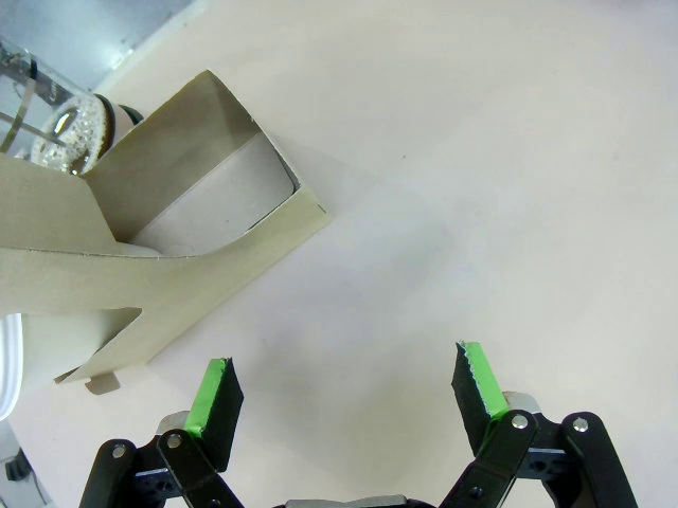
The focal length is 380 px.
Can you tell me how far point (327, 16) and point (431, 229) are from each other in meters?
0.188

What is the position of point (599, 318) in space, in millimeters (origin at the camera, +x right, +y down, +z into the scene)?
(175, 39, 215)

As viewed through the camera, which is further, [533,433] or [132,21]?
[132,21]

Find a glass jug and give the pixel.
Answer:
(67, 126)

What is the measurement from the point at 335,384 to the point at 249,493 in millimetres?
111

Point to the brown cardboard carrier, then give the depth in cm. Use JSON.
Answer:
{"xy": [158, 209], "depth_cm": 26.1}

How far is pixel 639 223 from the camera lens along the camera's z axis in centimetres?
21.4

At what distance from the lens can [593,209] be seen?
22.1cm

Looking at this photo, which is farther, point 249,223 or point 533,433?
point 249,223

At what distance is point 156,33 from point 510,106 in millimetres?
1505

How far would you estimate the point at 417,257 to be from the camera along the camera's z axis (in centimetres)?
23.8

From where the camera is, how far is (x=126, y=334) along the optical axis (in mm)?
197

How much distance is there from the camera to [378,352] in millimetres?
236

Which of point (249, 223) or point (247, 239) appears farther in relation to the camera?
point (249, 223)

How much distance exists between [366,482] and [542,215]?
0.214 metres

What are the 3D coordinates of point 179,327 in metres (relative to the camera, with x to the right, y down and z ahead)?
(-0.107, 0.046, 0.241)

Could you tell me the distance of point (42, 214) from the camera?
12.6 centimetres

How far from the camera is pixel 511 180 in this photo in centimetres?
23.2

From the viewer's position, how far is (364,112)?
25.1cm
